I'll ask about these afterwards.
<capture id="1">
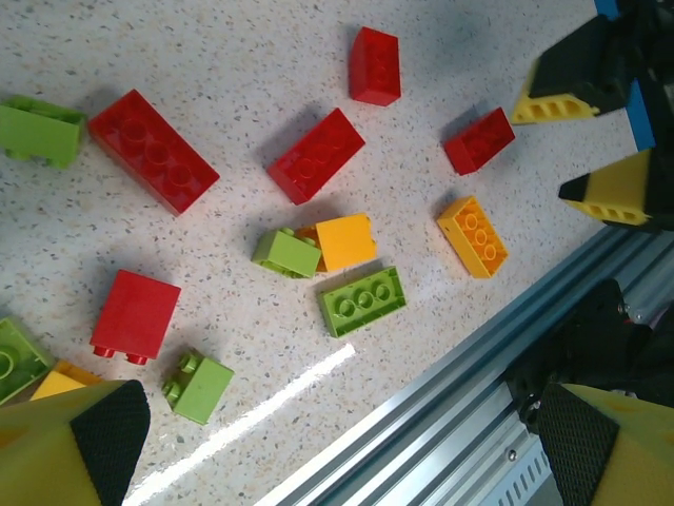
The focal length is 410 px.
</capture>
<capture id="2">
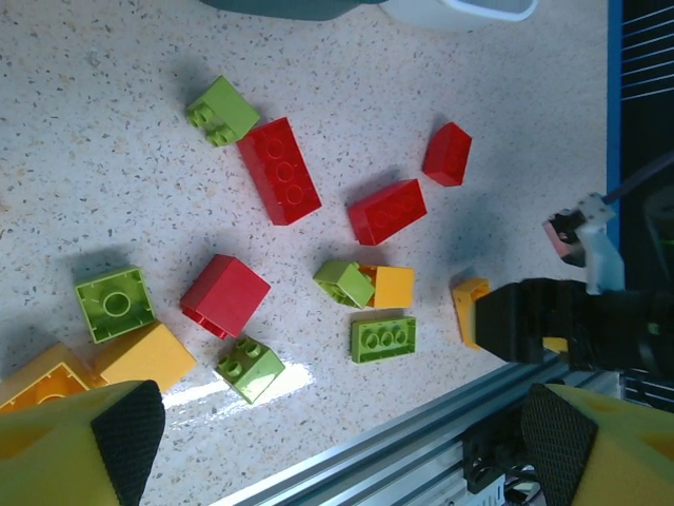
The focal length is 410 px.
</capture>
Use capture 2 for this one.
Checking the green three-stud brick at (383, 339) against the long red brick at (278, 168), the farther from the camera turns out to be the green three-stud brick.
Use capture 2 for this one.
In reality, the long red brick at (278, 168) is 0.035 metres wide.
